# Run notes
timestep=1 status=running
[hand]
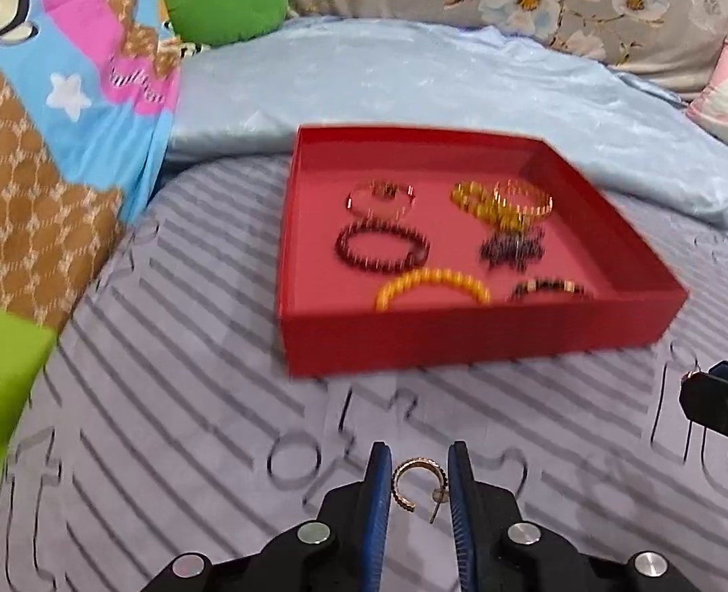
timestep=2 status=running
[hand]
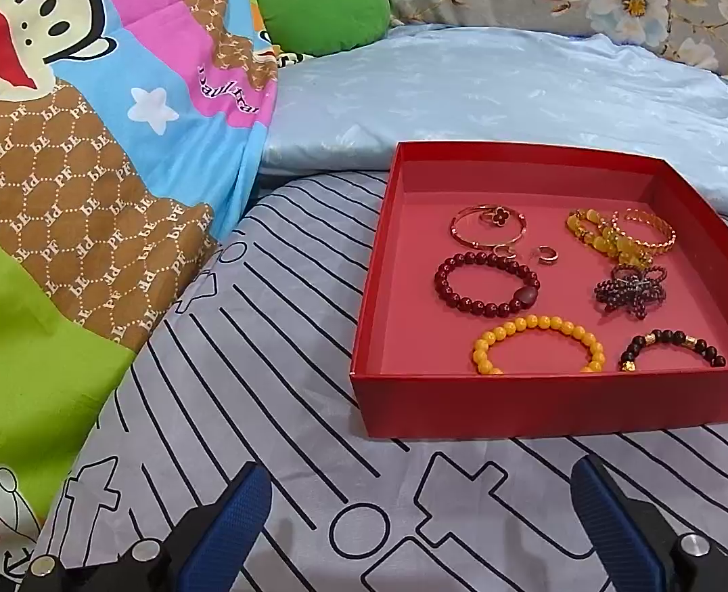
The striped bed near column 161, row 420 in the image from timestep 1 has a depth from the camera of 19.2 cm.
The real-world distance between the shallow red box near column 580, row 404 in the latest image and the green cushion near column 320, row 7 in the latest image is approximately 95.7 cm.
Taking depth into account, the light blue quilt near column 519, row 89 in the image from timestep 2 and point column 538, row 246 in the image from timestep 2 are 33.2 cm apart.
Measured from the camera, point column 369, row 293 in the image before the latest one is 26.3 cm away.
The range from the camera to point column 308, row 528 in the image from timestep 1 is 7.8 cm.
